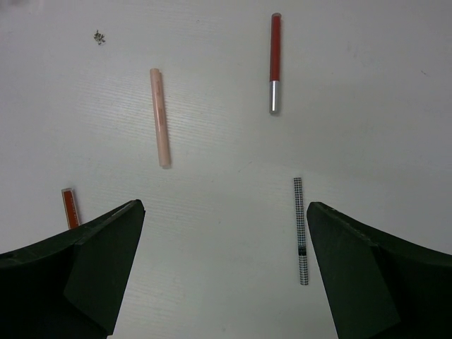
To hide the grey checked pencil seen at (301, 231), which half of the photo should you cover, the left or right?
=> Right.
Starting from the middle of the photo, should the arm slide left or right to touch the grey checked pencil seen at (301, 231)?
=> Right.
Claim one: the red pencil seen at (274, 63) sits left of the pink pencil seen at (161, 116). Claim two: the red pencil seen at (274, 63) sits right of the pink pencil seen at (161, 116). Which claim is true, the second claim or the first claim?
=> The second claim.
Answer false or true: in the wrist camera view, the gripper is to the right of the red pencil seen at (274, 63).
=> False.
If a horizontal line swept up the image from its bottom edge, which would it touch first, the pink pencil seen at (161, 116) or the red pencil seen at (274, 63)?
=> The pink pencil.
